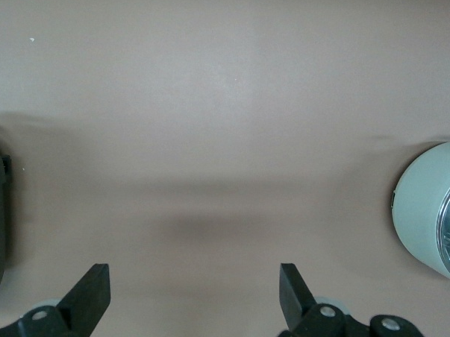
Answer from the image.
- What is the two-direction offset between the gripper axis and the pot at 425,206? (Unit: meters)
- 0.344 m to the right / 0.035 m down
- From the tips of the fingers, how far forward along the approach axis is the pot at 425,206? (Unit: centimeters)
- 28.7 cm
